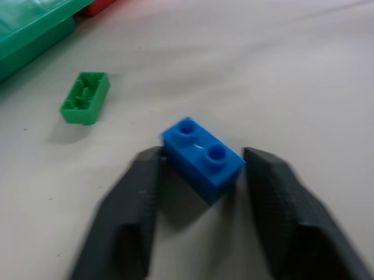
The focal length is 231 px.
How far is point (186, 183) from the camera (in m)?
0.102
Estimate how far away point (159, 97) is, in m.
0.144
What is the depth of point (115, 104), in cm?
14.2
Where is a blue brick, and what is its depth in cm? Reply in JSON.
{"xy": [203, 162], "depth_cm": 9.2}
